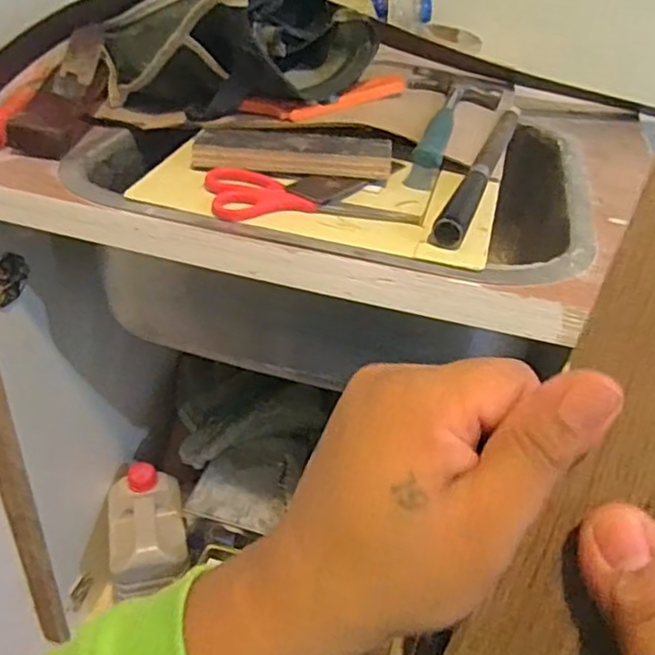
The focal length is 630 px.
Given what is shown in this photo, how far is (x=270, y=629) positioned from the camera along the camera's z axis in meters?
0.20

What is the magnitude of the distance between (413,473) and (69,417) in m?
0.76

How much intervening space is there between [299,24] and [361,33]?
0.270 ft

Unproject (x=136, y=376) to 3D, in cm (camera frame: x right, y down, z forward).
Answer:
(-30.2, 7.7, 99.4)

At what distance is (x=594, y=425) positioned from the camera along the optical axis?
191 mm

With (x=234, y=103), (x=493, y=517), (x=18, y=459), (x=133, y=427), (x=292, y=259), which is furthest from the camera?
(x=133, y=427)

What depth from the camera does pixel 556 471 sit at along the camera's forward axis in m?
0.19

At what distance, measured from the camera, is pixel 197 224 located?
0.51 m

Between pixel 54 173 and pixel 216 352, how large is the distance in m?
0.22

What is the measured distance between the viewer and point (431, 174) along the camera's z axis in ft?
1.95

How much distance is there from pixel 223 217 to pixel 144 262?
10.6cm

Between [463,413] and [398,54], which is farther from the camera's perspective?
[398,54]

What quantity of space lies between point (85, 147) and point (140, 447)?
0.63m

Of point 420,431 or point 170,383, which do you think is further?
point 170,383

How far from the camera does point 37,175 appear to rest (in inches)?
21.64

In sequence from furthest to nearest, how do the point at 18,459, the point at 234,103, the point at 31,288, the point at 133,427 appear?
1. the point at 133,427
2. the point at 18,459
3. the point at 31,288
4. the point at 234,103

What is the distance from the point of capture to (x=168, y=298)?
59.6 cm

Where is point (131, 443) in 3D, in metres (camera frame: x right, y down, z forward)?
(-0.330, 0.195, 1.058)

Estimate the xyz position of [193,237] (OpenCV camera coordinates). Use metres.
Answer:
(-0.110, -0.073, 0.513)

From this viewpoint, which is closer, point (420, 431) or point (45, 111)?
point (420, 431)

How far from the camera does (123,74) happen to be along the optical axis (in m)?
0.68

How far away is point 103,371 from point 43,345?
0.491 feet

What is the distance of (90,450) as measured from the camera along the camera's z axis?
925 millimetres
